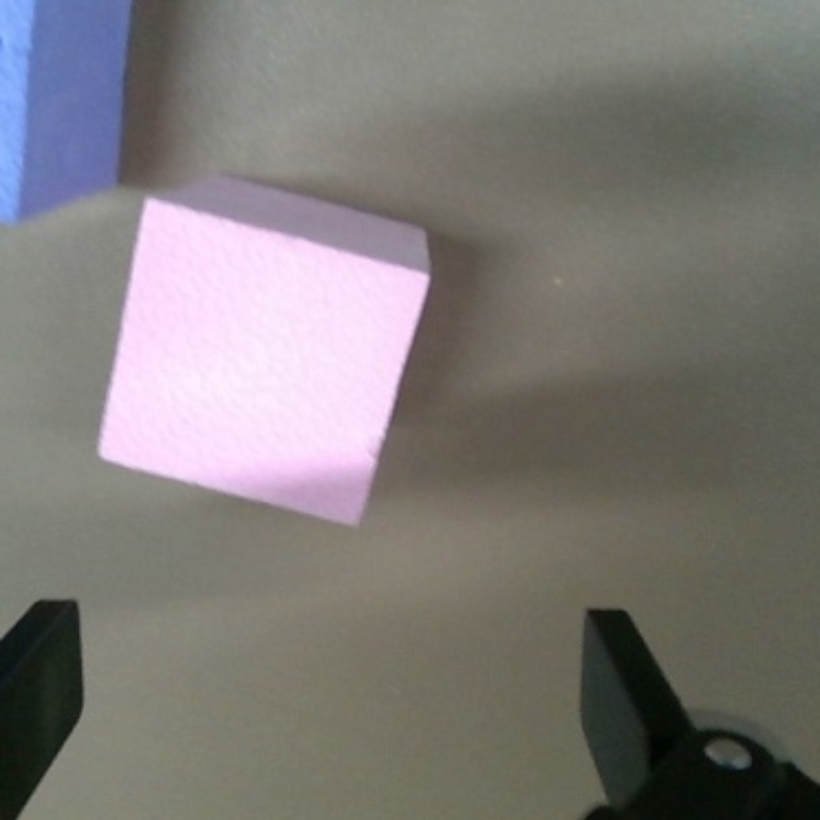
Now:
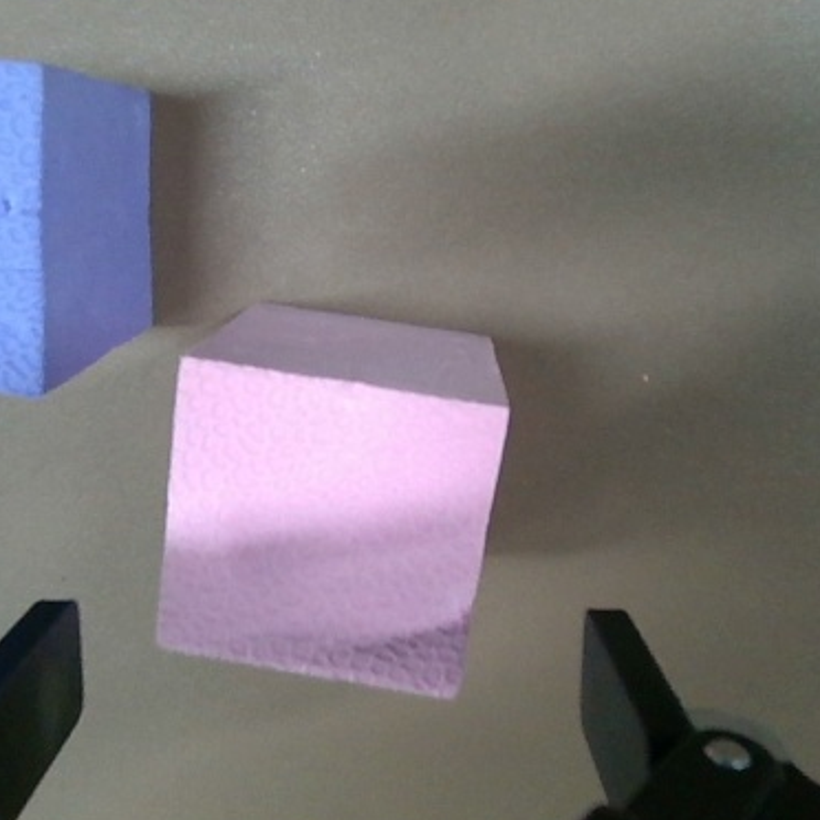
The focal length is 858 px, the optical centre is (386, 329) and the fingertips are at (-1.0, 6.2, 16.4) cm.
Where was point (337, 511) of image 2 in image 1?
[269, 351]
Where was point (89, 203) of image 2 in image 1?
[72, 55]
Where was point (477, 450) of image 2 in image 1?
[397, 309]
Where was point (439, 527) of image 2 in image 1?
[356, 374]
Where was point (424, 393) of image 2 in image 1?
[357, 254]
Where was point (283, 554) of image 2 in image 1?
[217, 384]
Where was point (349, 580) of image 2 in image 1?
[272, 412]
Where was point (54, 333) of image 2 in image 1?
[31, 168]
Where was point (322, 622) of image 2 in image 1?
[246, 447]
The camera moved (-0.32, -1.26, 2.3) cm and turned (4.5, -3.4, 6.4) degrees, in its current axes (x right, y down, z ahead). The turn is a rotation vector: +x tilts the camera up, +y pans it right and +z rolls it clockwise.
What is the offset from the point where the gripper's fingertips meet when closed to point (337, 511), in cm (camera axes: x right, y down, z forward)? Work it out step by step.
Same point in image 1: (269, 351)
Lens distortion: small
With the camera's turn undone = (269, 351) rotated by (-4.5, 3.4, -6.4) degrees = (327, 428)
Disparity in y = 428 − 511 = -83 px
Pixels from centre = 428 − 329 = 99 px
Depth = (focal length × move down − pixels from centre × move ahead) / disparity = (858 × (-1.26) − 99 × 2.3) / (-83) = (-1081.08 − 227.7) / (-83) = -1308.78 / (-83) = 15.8 cm
Right of the camera = (x − centre x) × depth / focal length = (337 − 386) × 15.8 / 858 = -0.9 cm
Down from the camera = (y − centre y) × depth / focal length = (511 − 329) × 15.8 / 858 = 3.4 cm
From the fingertips = (right, down, depth) − fingertips = (-0.9, 3.4, 15.8) − (-1.0, 6.2, 16.4) = (0.1, -2.8, -0.6) cm
Between the fingers? no
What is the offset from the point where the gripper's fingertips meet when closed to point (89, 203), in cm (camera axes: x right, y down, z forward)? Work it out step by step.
Same point in image 1: (72, 55)
Lens distortion: small
With the camera's turn undone = (72, 55) rotated by (-4.5, 3.4, -6.4) degrees = (110, 164)
Disparity in y = 164 − 203 = -39 px
Pixels from centre = 164 − 329 = -165 px
Depth = (focal length × move down − pixels from centre × move ahead) / disparity = (858 × (-1.26) − (-165) × 2.3) / (-39) = (-1081.08 − (-379.5)) / (-39) = -701.58 / (-39) = 18.0 cm
Right of the camera = (x − centre x) × depth / focal length = (89 − 386) × 18.0 / 858 = -6.2 cm
Down from the camera = (y − centre y) × depth / focal length = (203 − 329) × 18.0 / 858 = -2.6 cm
From the fingertips = (right, down, depth) − fingertips = (-6.2, -2.6, 18.0) − (-1.0, 6.2, 16.4) = (-5.2, -8.8, 1.6) cm
Between the fingers? no
